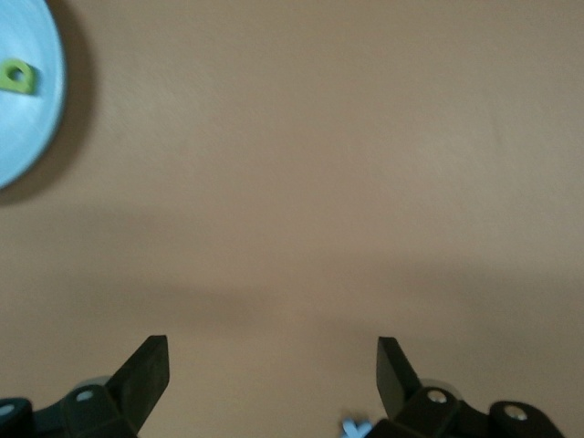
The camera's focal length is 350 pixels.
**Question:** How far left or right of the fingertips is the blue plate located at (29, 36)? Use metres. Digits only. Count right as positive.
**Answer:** -0.193

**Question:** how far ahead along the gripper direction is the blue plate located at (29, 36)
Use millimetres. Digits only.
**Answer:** 122

